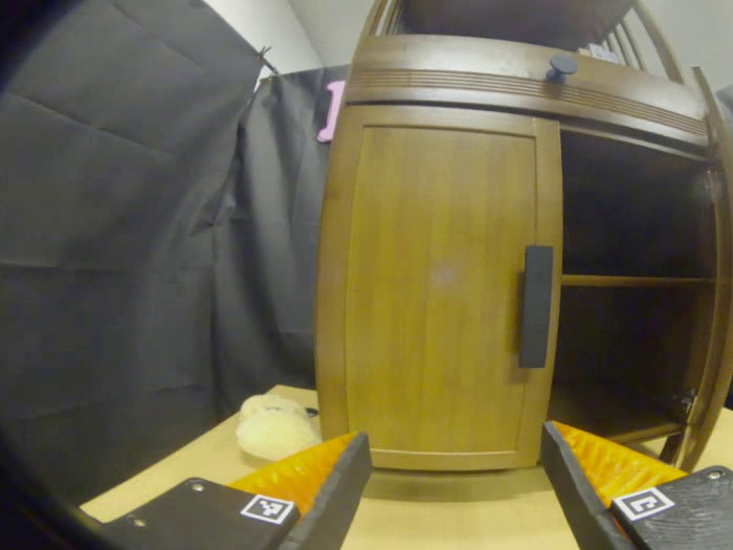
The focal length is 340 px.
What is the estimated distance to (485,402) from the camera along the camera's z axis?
1.112 ft

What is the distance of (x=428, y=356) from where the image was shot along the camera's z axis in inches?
13.72

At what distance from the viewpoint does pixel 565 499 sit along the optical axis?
0.077 meters

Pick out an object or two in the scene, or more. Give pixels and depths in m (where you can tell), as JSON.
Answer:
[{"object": "black handle", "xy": [536, 307], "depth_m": 0.307}, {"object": "wooden shoe cabinet", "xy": [444, 82]}]

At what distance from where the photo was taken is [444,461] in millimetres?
343

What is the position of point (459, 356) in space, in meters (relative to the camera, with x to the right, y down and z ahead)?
(0.097, 0.102, 0.343)

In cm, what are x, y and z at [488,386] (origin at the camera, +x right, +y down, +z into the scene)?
(13.0, 14.3, 33.8)

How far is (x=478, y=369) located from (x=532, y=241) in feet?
0.560

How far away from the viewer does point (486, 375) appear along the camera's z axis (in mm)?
338

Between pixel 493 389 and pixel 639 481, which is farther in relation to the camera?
pixel 493 389

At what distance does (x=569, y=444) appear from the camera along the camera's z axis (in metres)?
0.098

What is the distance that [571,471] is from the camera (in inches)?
3.17

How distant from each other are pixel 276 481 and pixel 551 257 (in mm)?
322

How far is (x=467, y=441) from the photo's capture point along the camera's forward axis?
343 mm

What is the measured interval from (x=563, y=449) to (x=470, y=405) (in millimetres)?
267

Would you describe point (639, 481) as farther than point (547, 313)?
No

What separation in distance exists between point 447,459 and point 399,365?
154mm
